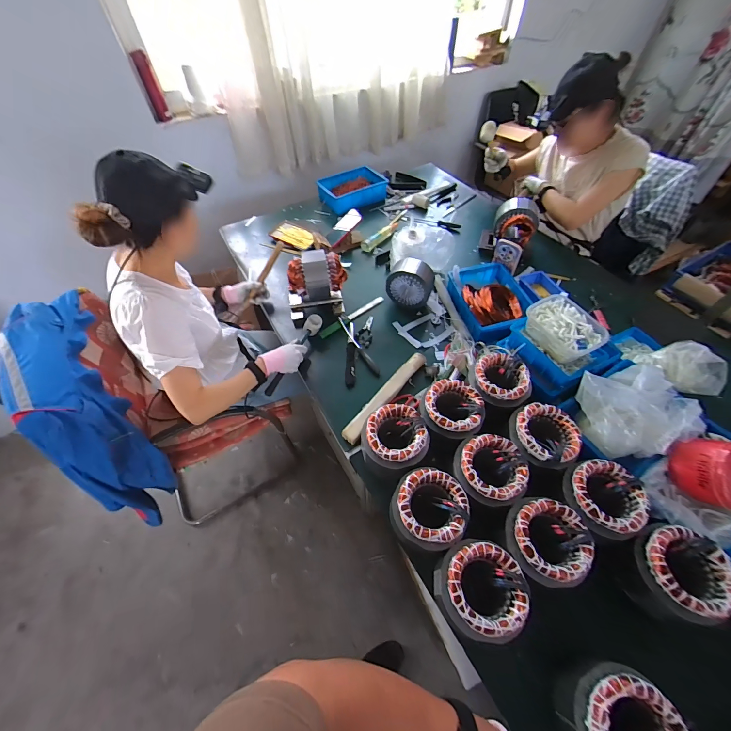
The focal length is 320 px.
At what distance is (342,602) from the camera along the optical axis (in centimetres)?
129.4

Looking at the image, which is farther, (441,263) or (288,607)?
(288,607)

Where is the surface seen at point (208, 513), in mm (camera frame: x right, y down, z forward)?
(-722, 677, 1472)

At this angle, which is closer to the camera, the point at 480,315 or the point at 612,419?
the point at 612,419

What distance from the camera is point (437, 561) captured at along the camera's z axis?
0.631 meters

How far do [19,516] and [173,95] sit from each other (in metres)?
2.081

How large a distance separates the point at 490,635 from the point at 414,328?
799 millimetres

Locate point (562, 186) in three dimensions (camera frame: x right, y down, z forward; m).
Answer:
(0.830, -0.755, 1.352)

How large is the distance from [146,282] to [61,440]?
426mm

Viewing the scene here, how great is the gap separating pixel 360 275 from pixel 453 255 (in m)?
0.439

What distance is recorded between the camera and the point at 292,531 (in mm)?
1411

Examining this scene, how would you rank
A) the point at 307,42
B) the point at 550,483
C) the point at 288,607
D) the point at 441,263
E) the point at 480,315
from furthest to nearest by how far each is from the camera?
the point at 307,42 → the point at 288,607 → the point at 441,263 → the point at 480,315 → the point at 550,483

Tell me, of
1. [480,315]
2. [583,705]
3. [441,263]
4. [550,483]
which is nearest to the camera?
[583,705]

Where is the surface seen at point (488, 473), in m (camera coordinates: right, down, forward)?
(0.265, 0.233, 0.691)

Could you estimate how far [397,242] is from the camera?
1.138 metres

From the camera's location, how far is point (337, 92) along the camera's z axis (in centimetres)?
172.8

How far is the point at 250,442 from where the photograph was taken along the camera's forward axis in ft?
5.626

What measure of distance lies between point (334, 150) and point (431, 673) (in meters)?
2.579

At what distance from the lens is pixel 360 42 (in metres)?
1.683

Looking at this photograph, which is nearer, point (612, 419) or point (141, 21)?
point (612, 419)

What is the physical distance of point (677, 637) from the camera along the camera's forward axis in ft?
1.883

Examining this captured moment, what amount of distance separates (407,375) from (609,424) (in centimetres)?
48.2

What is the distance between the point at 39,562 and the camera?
136.1cm
